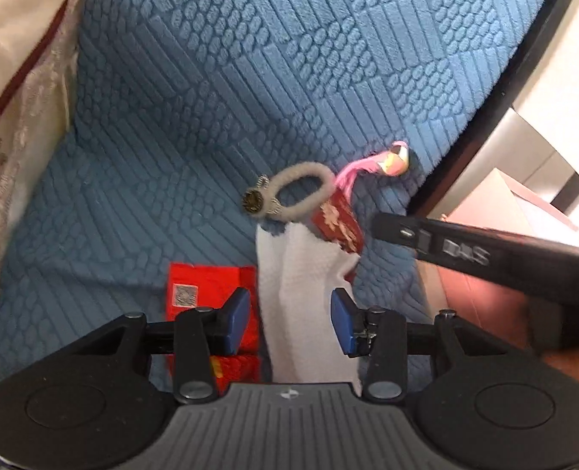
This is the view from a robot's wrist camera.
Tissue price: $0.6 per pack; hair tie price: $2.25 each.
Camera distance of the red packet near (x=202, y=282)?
191mm

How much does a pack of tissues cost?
A pack of tissues costs $0.6.

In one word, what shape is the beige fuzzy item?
Ring

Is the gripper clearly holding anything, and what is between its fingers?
Not clearly; a white, tissue-like item is between them.

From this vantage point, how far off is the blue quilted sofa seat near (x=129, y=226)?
217mm

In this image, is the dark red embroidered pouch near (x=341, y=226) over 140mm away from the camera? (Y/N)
Y

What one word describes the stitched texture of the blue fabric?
Quilted

